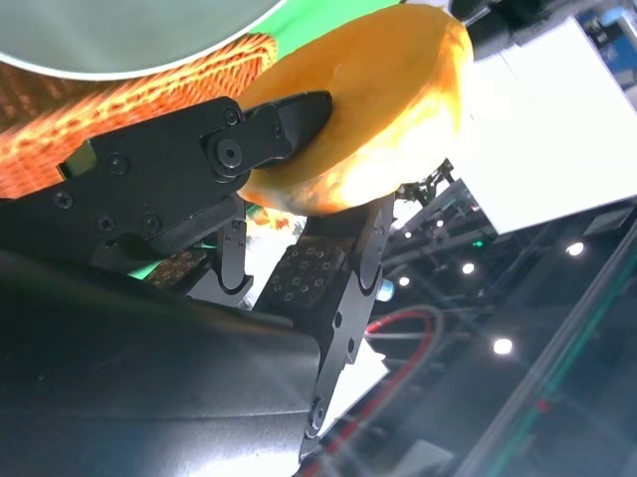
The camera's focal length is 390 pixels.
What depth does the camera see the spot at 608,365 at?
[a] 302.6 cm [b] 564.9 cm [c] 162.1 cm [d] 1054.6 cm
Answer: a
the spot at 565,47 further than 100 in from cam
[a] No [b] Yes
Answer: a
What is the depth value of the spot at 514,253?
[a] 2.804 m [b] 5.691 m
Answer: b
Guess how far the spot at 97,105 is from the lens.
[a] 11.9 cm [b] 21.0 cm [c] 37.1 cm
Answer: b
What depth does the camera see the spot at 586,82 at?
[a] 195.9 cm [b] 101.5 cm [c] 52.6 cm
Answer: a
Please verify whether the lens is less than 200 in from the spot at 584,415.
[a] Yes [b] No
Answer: a
